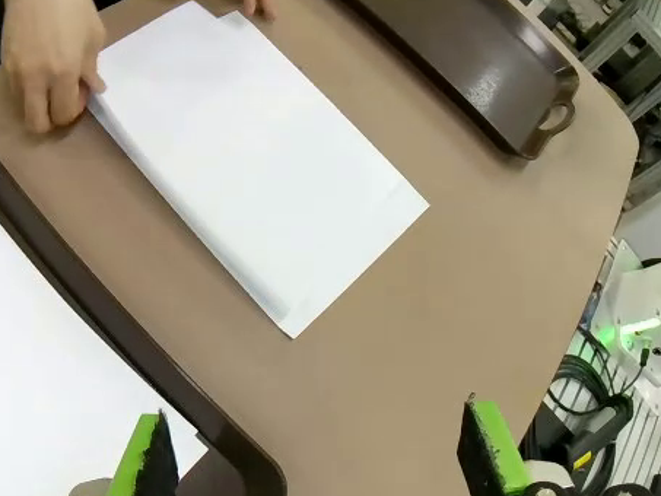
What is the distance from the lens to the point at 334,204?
18.93 inches

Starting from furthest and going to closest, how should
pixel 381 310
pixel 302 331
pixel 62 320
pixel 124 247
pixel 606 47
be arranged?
1. pixel 606 47
2. pixel 381 310
3. pixel 302 331
4. pixel 124 247
5. pixel 62 320

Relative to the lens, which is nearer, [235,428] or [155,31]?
[235,428]

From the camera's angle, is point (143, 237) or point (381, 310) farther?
point (381, 310)

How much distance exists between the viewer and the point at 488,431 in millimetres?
124

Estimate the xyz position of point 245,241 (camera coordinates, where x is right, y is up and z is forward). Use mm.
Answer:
(-70, 6, 430)

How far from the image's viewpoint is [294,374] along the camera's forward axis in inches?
15.91

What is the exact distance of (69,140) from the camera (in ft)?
1.31

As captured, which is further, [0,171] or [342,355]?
[342,355]

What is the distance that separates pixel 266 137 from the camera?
47.9 centimetres

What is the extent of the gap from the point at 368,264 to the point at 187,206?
167 mm

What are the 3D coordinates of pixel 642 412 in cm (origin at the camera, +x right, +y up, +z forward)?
(53.8, -27.1, 76.1)

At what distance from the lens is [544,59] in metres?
0.73

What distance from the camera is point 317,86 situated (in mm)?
532

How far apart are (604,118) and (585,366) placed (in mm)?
398

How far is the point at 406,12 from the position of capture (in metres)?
0.64

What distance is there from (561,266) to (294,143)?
34.3 cm

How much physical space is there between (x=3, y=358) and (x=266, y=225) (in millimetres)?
238

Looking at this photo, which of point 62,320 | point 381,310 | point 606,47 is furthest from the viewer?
point 606,47

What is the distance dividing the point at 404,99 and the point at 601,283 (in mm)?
486

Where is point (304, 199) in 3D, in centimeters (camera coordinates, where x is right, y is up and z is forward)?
(-2.3, 4.4, 47.1)

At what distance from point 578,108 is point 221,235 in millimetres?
614

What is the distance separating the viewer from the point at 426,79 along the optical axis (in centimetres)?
61.0
